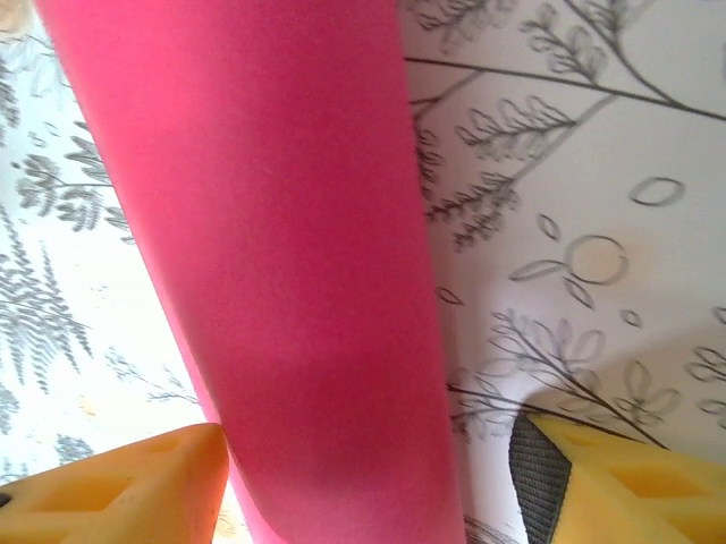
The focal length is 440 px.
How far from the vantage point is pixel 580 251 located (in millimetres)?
75

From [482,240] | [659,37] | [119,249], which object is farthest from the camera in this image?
[119,249]

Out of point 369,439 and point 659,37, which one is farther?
point 369,439

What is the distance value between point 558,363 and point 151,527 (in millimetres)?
73

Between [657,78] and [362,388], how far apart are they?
6.7 cm

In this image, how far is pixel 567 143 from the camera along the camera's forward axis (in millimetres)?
70

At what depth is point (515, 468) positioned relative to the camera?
9.1 centimetres

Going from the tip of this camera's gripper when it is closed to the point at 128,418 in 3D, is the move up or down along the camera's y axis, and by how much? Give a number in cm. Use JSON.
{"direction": "down", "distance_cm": 2.5}

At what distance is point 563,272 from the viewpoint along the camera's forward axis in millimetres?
78

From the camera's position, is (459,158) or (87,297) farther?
(87,297)

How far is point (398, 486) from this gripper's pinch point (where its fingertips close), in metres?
0.012

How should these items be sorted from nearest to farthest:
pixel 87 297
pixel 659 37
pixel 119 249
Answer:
pixel 659 37, pixel 119 249, pixel 87 297

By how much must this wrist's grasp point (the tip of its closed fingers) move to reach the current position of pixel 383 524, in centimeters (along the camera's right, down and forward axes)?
(0.3, 2.0, 0.3)

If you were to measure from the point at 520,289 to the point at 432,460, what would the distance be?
42 millimetres

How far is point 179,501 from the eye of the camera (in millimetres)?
71

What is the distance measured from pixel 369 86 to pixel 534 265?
42mm

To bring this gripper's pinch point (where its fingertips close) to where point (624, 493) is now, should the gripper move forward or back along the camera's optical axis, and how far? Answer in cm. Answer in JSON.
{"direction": "back", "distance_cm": 3.2}

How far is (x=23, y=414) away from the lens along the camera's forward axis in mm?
239

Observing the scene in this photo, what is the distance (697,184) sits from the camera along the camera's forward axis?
0.211 feet

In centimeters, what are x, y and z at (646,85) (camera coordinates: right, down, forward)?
(4.0, -2.7, 6.3)

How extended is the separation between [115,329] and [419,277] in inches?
5.07

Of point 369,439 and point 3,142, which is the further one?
point 3,142

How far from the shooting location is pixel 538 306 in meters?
0.082

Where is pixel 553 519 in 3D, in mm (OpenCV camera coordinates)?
(32, 43, 75)

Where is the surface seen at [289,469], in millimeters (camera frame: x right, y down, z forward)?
(-16, 41, 91)

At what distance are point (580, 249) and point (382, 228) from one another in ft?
0.111

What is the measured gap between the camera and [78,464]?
0.071 m
